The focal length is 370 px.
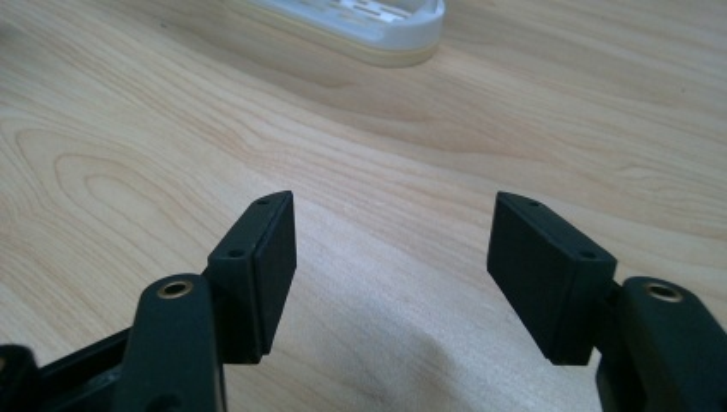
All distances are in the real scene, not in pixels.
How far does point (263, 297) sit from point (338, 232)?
0.078 meters

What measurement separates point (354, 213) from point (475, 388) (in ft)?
0.254

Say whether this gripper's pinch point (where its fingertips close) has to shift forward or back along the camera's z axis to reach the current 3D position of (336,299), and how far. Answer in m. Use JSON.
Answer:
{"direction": "forward", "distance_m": 0.020}

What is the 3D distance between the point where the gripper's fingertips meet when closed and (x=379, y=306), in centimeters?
3.5

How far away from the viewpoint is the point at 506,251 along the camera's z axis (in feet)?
0.309

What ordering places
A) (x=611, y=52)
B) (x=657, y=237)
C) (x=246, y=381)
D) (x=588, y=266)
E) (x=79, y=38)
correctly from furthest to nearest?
(x=611, y=52)
(x=79, y=38)
(x=657, y=237)
(x=246, y=381)
(x=588, y=266)

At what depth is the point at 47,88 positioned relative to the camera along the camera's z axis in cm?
19.8

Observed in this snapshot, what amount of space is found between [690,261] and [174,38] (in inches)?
11.66

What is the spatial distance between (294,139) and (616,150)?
0.165 metres

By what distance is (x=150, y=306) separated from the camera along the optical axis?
0.202ft

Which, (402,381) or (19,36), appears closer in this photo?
(402,381)

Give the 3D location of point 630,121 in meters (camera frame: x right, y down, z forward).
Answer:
(0.151, -0.048, 0.208)

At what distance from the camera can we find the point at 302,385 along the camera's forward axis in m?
0.114

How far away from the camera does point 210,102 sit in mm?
196

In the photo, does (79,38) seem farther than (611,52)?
No

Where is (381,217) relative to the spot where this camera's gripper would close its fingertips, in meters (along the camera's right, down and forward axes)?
(-0.001, -0.002, 0.044)

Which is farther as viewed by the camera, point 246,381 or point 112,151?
point 112,151

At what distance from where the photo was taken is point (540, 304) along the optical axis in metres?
0.080

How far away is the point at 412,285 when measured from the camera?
0.137 m

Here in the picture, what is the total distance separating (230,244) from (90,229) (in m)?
0.108

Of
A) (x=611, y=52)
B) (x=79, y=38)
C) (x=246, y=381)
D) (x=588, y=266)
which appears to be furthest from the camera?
(x=611, y=52)

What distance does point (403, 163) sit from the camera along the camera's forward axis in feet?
0.576

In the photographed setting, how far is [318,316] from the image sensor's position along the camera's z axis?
0.419ft

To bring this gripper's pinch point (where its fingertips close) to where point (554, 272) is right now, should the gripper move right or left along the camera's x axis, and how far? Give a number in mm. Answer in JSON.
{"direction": "right", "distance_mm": 30}

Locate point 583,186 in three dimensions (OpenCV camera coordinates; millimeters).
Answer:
(104, -9, 174)

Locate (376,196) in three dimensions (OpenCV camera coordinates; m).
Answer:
(0.006, -0.004, 0.162)

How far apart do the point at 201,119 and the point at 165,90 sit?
35 millimetres
